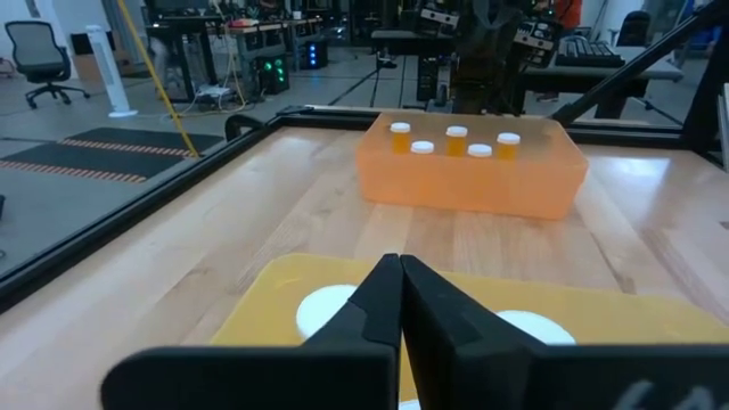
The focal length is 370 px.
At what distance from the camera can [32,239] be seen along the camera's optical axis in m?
1.889

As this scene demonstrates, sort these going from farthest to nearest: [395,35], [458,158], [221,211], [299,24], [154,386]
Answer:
[299,24]
[395,35]
[221,211]
[458,158]
[154,386]

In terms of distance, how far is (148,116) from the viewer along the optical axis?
12.567 ft

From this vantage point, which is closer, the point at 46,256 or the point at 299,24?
the point at 46,256

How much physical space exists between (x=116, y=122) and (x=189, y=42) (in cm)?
116.5

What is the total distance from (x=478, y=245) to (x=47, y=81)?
5288 mm

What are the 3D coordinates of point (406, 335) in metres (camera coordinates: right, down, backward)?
(0.010, 0.032, -0.092)

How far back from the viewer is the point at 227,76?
164.80 inches

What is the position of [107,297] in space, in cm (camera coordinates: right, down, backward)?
(-21.7, 7.4, -30.4)

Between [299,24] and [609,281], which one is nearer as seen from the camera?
[609,281]

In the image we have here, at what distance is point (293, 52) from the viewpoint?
5.082 m

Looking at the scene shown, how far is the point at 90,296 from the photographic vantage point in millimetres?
306

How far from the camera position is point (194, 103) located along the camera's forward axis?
404.9cm

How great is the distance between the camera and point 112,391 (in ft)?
0.119

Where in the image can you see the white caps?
(325, 310)

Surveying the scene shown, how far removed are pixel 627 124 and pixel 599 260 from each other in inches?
18.13

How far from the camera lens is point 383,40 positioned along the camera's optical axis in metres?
1.099
